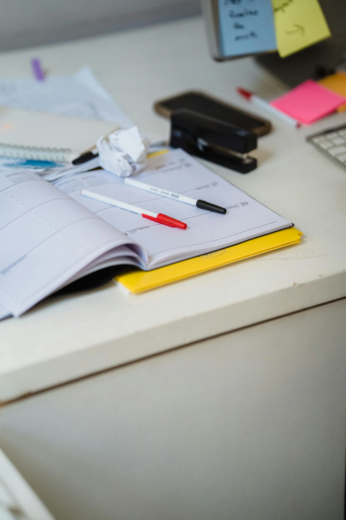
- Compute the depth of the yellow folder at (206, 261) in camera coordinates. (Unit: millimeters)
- I'd say 754 millimeters.
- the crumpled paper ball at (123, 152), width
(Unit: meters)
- I'd estimate 0.066 meters.
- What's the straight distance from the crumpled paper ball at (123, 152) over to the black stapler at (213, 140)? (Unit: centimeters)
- approx 12.9 centimeters
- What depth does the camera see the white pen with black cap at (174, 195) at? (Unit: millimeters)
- The camera is 846 millimeters from the white pen with black cap at (174, 195).
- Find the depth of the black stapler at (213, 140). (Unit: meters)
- Around 0.939 meters.
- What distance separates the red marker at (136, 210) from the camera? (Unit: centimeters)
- Looks like 81.1 centimeters.
